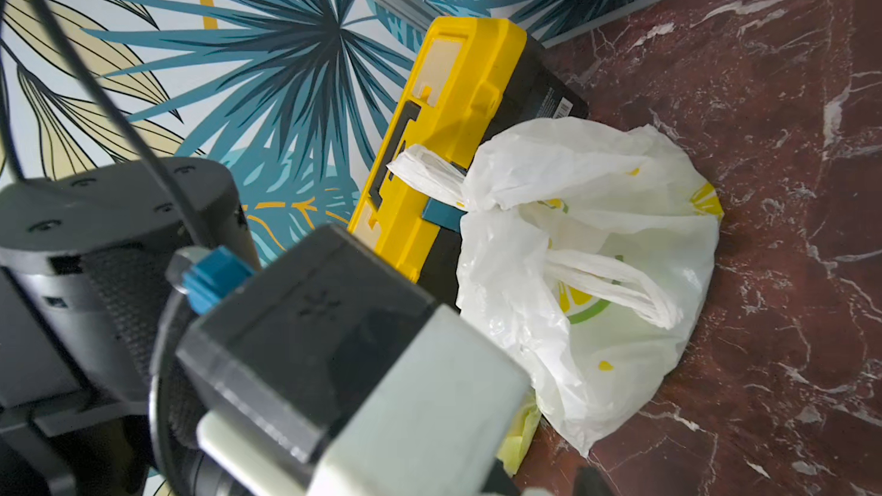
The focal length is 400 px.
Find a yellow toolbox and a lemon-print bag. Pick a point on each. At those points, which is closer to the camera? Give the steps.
Yellow toolbox: pixel (482, 84), depth ≈ 41.6 cm
Lemon-print bag: pixel (590, 223), depth ≈ 31.1 cm
Comparison: 31.1 < 41.6
Answer: lemon-print bag
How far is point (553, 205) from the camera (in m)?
0.308
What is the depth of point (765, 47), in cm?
35.3
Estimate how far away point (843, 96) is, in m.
0.298
